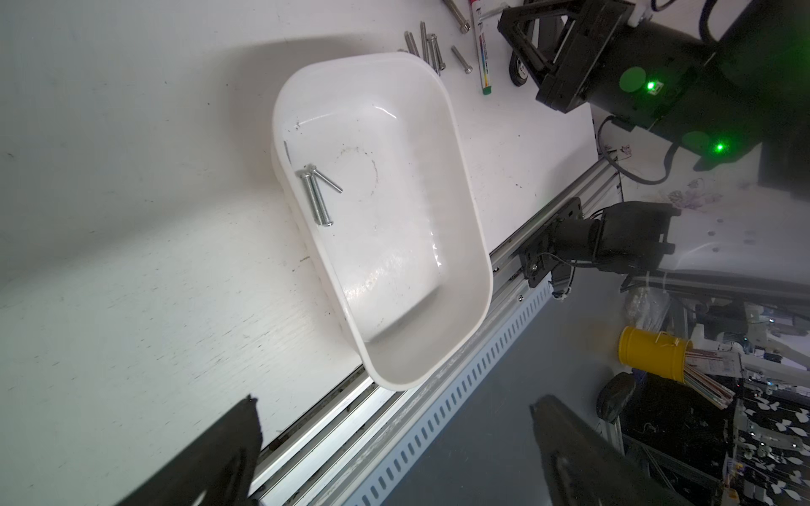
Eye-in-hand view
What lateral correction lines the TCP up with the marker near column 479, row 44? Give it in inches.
right by 3.9 inches

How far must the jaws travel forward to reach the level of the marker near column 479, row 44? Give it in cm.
about 36.8 centimeters

